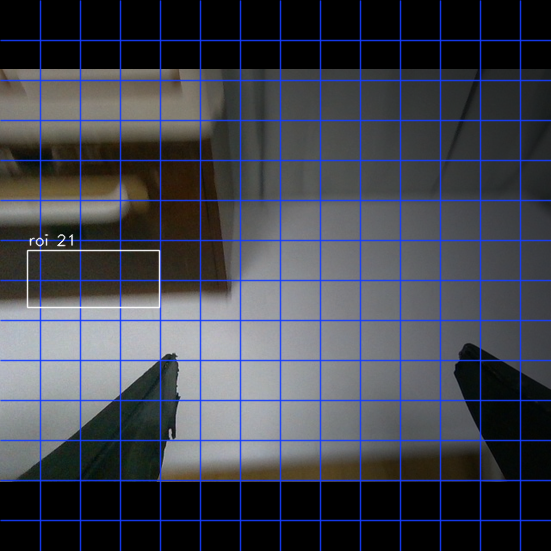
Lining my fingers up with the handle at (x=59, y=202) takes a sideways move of 22.1 cm left.
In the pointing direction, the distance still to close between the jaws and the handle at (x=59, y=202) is 25.1 cm.
